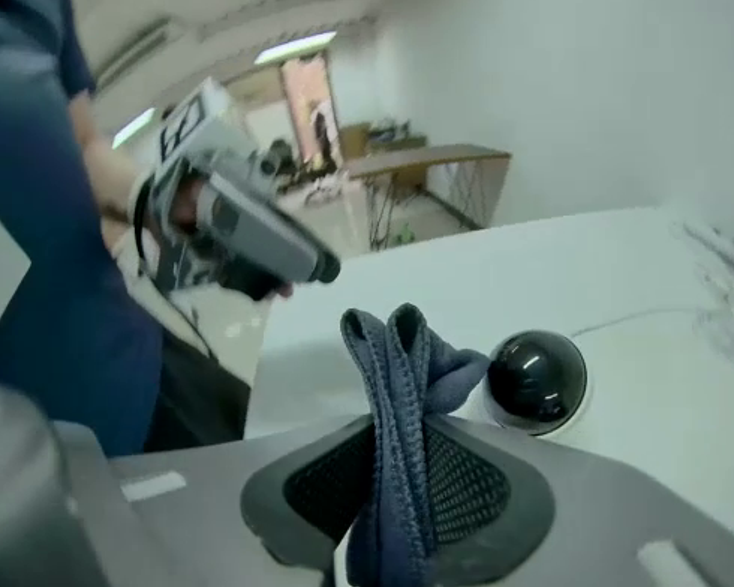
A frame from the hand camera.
range to the cloth at 394,361 (inches):
4.0
lens-to-pixel 328,273 distance (inches):
6.9
pixel 406,458 ↔ the cloth at 394,361 distance (inches):
1.8
pixel 406,458 distance to camera (inches):
3.3
